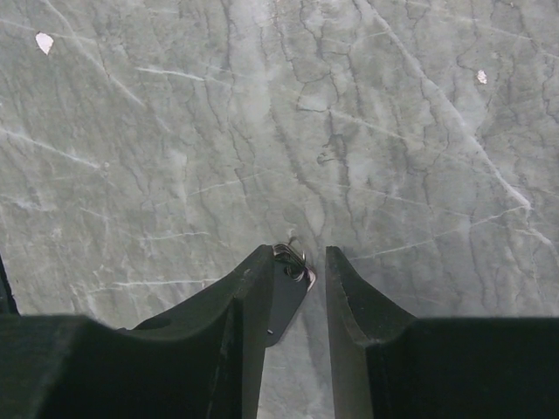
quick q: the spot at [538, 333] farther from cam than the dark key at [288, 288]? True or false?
false
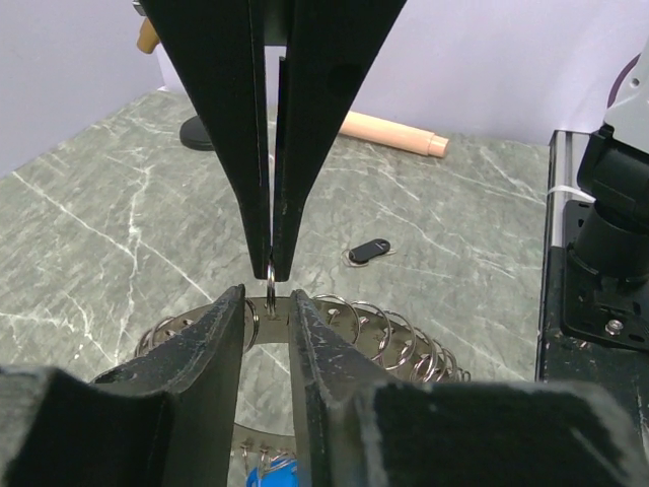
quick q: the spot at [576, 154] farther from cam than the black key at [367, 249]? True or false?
true
